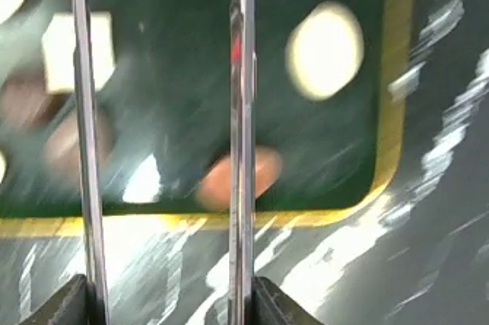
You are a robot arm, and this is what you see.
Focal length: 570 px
**The round cream-white chocolate seen at x=324, y=45 — how wide is it in reality, in centimeters? Leave out the unit.**
4.0

**what is distance of the round cream-white chocolate seen at x=324, y=45 to the camera
In centimeters, please. Leave out the unit.**
27.5

